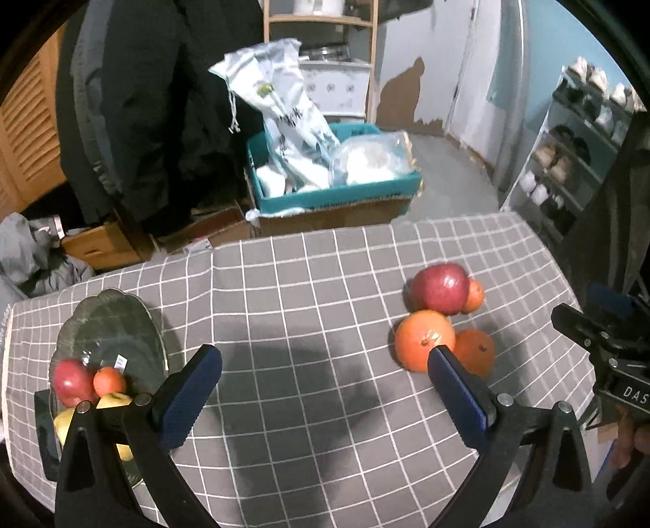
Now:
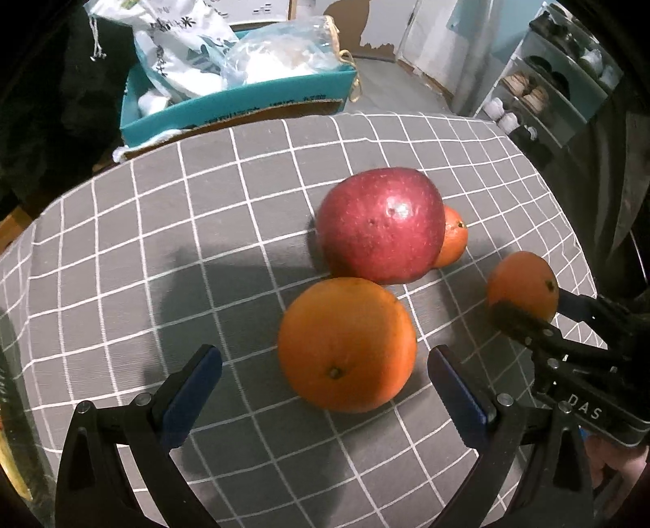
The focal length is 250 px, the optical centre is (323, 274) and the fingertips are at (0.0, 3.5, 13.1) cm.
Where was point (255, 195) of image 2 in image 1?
[376, 269]
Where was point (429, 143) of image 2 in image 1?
[468, 238]
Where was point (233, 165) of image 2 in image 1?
[365, 251]
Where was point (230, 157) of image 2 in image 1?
[362, 245]
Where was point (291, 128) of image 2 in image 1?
[394, 232]
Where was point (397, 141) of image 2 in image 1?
[450, 239]
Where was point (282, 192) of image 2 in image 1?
[390, 269]
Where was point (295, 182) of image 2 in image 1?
[396, 263]
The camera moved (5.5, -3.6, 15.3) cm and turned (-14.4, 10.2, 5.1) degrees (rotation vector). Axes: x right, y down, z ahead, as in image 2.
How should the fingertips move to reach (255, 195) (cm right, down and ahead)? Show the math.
In image 1: (376, 269)
Lens distortion: too large to triangulate
Estimated depth ≈ 16.3 cm
Right of the camera ≈ -4.7 cm
Down from the camera ≈ -5.5 cm
From the fingertips = (right, down, depth) - fingertips = (-4.7, -5.5, 16.3) - (0.0, 3.5, 13.1) = (-4.7, -9.0, 3.2) cm
Would the fingertips close on that exact spot? no
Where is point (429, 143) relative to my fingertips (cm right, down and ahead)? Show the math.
In image 1: (468, 238)
Lens distortion: too large to triangulate
Estimated depth ≈ 21.4 cm
Right of the camera ≈ 10.9 cm
Down from the camera ≈ -13.3 cm
From the fingertips = (right, down, depth) - fingertips = (10.9, -13.3, 21.4) - (0.0, 3.5, 13.1) = (10.9, -16.8, 8.3) cm
Would the fingertips close on that exact spot? no
